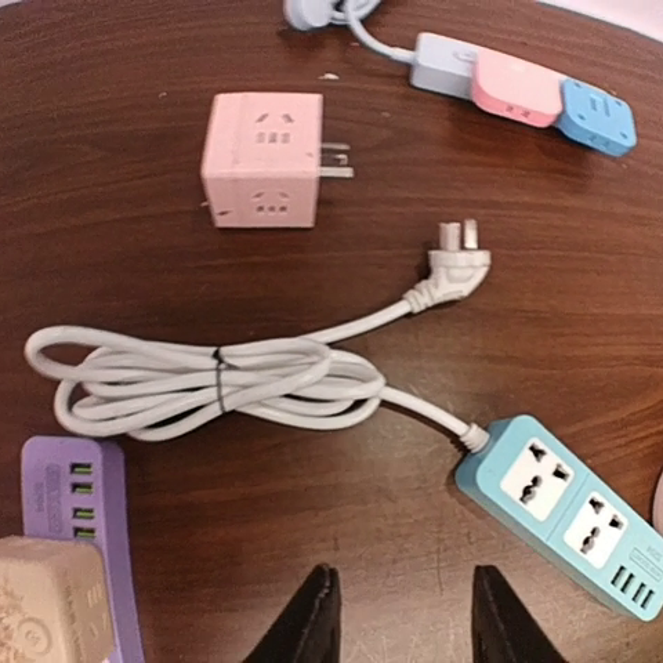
Out of the pink adapter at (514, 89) and the plug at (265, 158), which is farther from where the gripper's fingertips are?
Answer:
the pink adapter
gripper close to the purple plastic socket strip: should it move right or left to back off?
Answer:
right
compared to the pink adapter, is the purple plastic socket strip farther from or closer to the camera?
Answer:
closer
To land on the purple plastic socket strip, should the pink adapter move up or down on screen?
Answer:
down
